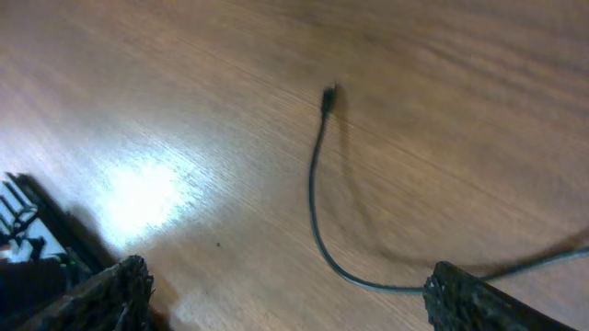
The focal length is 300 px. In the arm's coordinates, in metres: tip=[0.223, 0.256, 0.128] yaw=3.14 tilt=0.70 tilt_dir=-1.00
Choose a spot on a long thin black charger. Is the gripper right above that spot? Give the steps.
Long thin black charger: pixel (563, 256)
Where the gripper would land: (370, 237)
Gap right in the image ≈ 0.111 m
Gap up in the image ≈ -0.007 m
Image right, in the arm's axes = (cos(yaw), sin(yaw)) = (cos(3.14), sin(3.14)) = (-1.000, 0.002)
Image up, in the arm's axes = (-sin(yaw), cos(yaw)) = (-0.002, -1.000)
Move = gap right × image right + gap up × image up = 0.111 × (-1.000, 0.002) + (-0.007) × (-0.002, -1.000) = (-0.111, 0.007) m
Target = tip + move = (0.223, 0.256) + (-0.111, 0.007) = (0.112, 0.263) m
Length of the move = √((-0.111)² + 0.007²) = 0.111 m
Lined up (within 0.02 m)? 0.111 ≥ 0.02, so no
